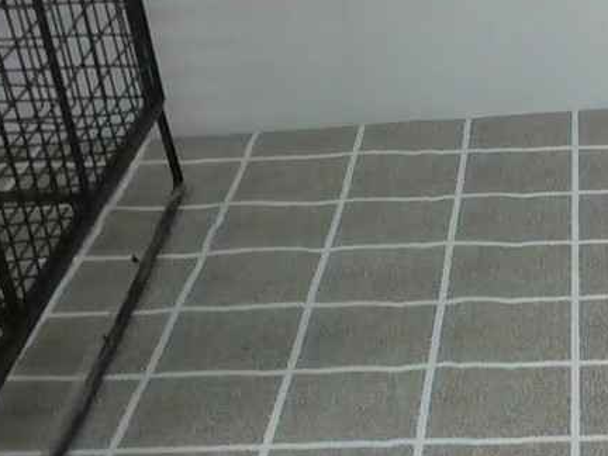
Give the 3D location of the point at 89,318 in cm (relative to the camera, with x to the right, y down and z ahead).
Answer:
(-7.6, 3.3, 47.6)

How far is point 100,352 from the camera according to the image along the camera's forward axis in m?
0.455

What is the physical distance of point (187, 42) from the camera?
58.1 centimetres

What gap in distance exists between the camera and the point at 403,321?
1.448 feet

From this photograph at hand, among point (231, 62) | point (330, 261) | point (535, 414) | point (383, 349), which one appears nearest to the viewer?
point (535, 414)

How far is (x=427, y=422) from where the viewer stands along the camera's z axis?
0.389 metres

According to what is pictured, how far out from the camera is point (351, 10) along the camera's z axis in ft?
1.841

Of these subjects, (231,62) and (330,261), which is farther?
(231,62)

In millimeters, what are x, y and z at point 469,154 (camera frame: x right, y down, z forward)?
(70, -32, 546)

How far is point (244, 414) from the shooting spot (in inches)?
16.15

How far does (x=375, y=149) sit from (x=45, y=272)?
0.183 meters

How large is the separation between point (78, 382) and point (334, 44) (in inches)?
8.02

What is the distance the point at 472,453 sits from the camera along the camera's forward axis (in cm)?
37.2

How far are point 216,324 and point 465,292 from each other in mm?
88

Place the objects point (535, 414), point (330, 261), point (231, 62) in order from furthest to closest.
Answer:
point (231, 62) > point (330, 261) > point (535, 414)

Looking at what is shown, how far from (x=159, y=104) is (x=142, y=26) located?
0.102 feet

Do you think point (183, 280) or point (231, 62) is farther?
point (231, 62)

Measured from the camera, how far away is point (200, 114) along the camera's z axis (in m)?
0.599

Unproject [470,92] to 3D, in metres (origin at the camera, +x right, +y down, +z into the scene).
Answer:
(0.074, -0.061, 0.571)

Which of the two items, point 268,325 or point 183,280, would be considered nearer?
point 268,325

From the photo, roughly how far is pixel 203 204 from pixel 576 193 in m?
0.153

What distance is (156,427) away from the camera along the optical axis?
1.353ft

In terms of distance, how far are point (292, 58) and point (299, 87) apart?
0.046ft
